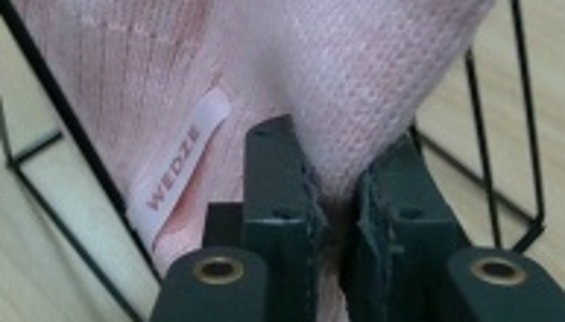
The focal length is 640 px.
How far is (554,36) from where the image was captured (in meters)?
0.356

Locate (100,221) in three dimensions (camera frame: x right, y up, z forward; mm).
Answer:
(-81, -27, 285)

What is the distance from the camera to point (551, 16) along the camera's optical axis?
1.199 feet

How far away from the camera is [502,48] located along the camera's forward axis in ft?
1.150

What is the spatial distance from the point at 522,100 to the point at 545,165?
0.128ft

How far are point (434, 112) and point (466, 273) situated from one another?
0.262 metres

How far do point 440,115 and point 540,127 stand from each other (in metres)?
0.050

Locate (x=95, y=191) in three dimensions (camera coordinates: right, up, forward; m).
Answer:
(-0.086, -0.014, 0.293)

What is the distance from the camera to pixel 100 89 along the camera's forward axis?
0.158 meters

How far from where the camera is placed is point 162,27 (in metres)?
0.144

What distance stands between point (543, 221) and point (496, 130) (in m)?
0.053

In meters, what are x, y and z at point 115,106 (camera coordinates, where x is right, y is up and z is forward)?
(-0.042, 0.014, 0.160)

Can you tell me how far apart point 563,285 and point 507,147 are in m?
0.071

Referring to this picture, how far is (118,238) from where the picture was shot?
28.0cm

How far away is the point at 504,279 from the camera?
2.72 inches

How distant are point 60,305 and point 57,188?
5.7cm

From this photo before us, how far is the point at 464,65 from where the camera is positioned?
0.341 metres

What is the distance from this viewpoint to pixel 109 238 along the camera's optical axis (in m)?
0.280
